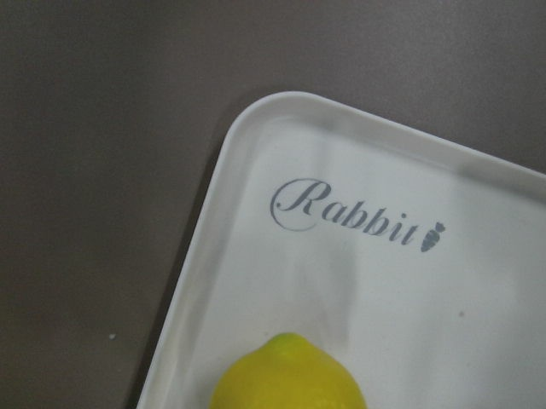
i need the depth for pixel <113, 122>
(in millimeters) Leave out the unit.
189
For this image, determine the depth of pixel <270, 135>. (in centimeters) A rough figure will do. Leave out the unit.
19
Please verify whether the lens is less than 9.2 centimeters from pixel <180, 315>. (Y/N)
N.
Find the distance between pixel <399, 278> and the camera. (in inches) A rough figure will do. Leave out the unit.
8
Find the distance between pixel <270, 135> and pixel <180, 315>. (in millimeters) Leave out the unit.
95
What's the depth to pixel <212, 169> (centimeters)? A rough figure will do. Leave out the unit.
19
